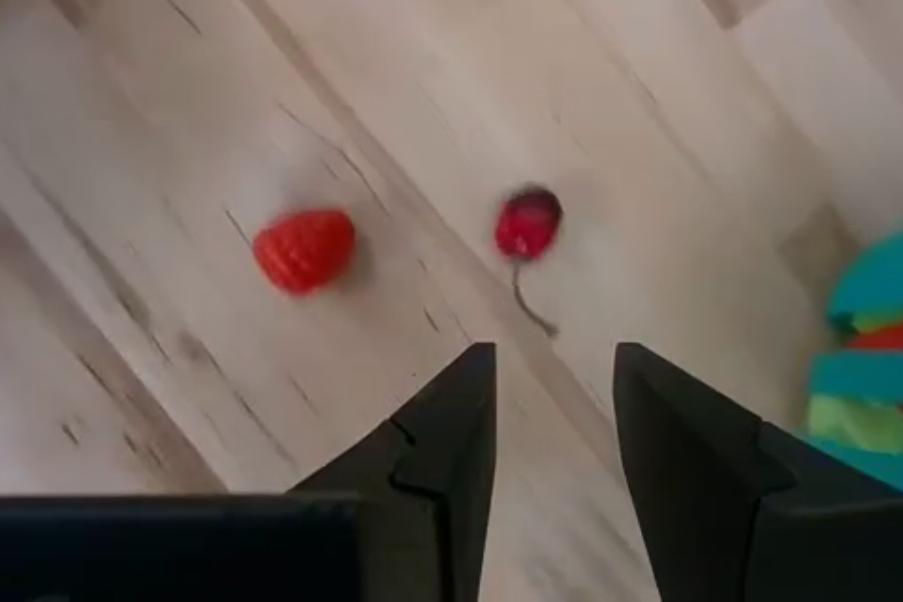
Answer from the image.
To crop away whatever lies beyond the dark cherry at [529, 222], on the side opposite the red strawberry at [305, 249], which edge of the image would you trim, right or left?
right
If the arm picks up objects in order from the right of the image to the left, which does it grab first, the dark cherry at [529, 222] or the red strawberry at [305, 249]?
the dark cherry
